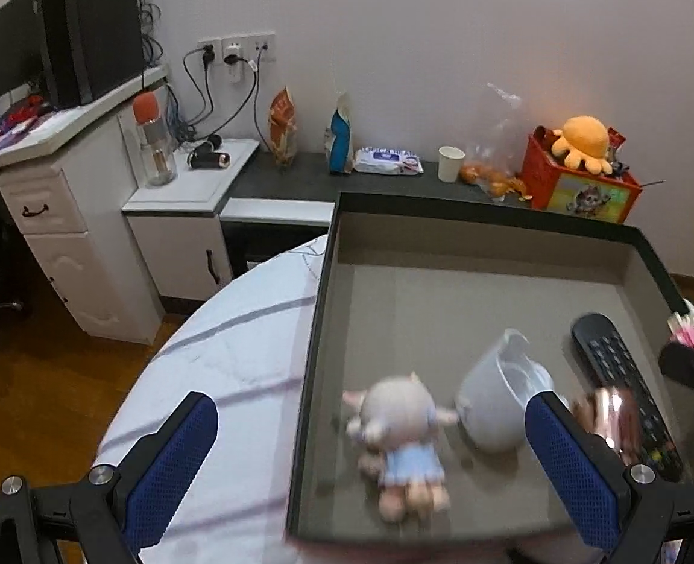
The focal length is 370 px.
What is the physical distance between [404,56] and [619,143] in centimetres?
71.6

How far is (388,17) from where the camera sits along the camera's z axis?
31.69 inches

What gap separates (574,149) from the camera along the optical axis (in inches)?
32.34

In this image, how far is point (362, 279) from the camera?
28.7 centimetres

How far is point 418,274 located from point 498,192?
79.3cm

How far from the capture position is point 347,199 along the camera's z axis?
277mm

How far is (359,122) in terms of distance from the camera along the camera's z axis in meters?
1.03

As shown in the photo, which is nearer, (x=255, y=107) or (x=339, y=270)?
(x=339, y=270)

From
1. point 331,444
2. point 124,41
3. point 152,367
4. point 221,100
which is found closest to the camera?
point 331,444

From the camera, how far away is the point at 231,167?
3.192 ft

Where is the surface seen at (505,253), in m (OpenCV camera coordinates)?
(0.133, -0.025, 0.292)

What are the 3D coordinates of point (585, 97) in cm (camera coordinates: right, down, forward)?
(70.3, -56.1, 84.5)

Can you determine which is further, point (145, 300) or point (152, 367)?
point (145, 300)

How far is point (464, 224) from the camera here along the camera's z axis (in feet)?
0.93

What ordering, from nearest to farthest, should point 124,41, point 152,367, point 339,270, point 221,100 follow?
point 152,367 < point 339,270 < point 124,41 < point 221,100

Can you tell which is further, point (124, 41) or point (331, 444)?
point (124, 41)

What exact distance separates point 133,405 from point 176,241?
32.13 inches

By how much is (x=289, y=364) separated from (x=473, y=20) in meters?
0.99

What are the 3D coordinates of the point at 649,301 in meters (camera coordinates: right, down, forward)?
(0.262, 0.016, 0.245)

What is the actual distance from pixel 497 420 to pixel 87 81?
1043 millimetres

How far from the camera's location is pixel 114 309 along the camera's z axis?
95.6cm

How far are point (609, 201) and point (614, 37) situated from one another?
1.683 ft

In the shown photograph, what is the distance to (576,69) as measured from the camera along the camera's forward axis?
79.4 cm
